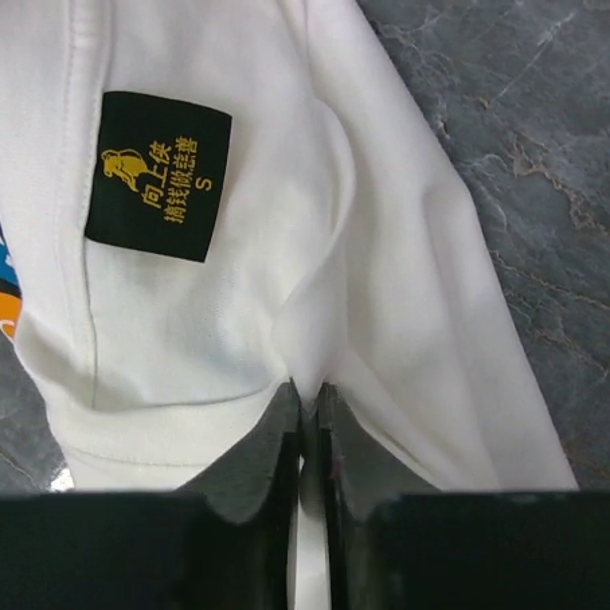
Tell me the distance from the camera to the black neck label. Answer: 131 millimetres
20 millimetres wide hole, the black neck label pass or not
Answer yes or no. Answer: no
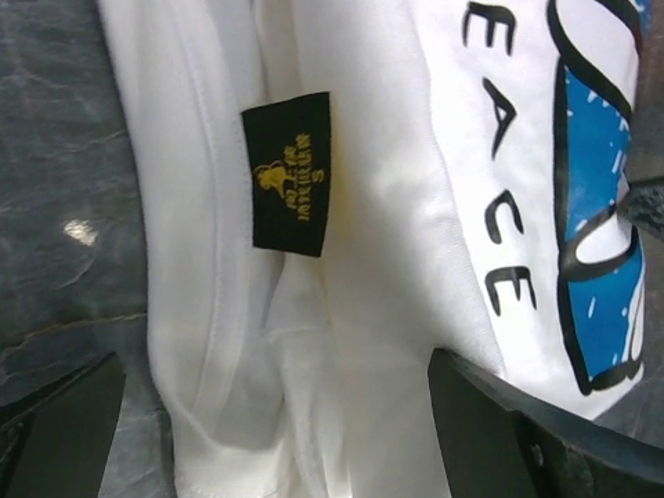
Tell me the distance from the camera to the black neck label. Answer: 137 millimetres
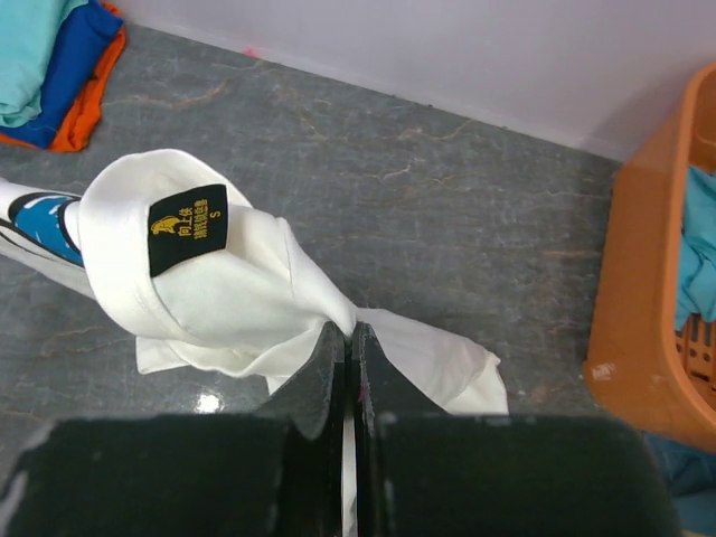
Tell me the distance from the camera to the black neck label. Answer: 151 millimetres
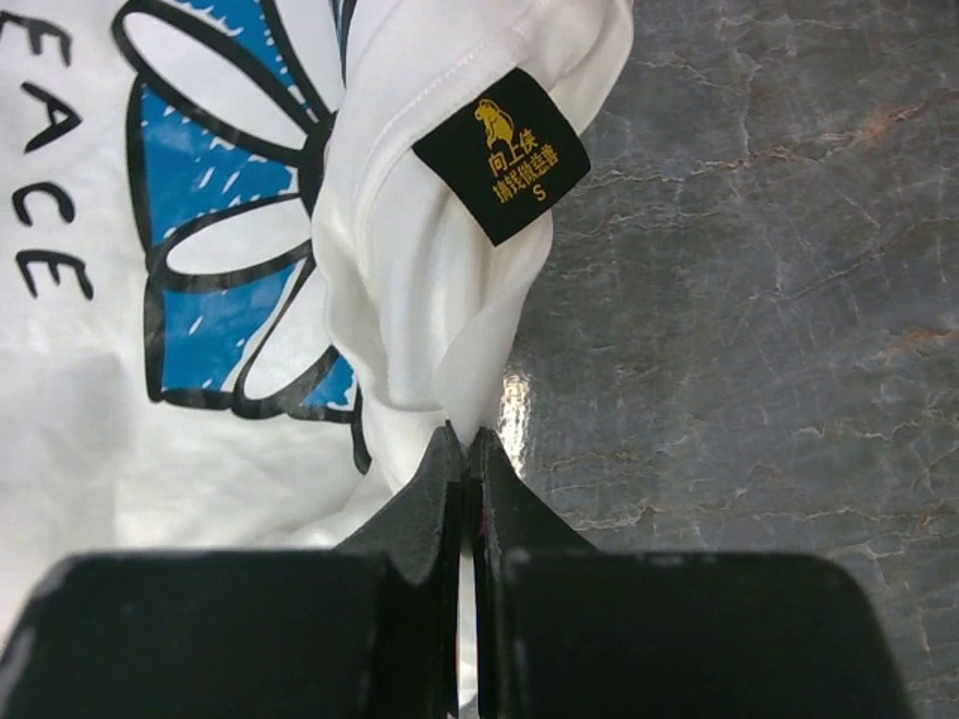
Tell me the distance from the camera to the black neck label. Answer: 134 millimetres
